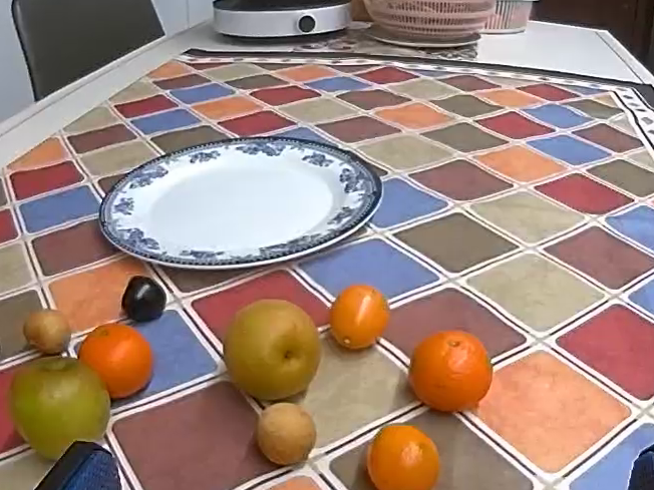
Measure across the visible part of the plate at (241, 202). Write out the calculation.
Actual size ≈ 21.5 cm
Edges: (101, 222), (380, 184)
Size in the image = √((380 - 101)² + (222 - 184)²) = 282 px
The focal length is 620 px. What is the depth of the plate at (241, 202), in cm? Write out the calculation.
Depth = focal length · actual size / size in the image = 620 · 21.5 / 282 = 47.3 cm
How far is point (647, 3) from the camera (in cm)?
222.3
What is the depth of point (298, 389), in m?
0.288
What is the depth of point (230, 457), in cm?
26.7
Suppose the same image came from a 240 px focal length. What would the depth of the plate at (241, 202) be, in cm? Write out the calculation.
Depth = focal length · actual size / size in the image = 240 · 21.5 / 282 = 18.3 cm
